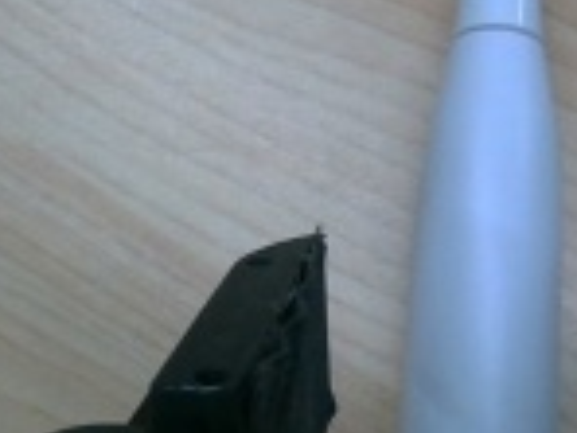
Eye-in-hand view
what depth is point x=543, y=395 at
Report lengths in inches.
4.9
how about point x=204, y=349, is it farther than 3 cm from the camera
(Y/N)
Y.
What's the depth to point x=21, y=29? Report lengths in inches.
6.8
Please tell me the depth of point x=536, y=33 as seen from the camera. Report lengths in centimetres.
13.9
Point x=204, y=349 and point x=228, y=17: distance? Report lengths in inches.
4.0
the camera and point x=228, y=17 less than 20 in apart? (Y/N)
Y.
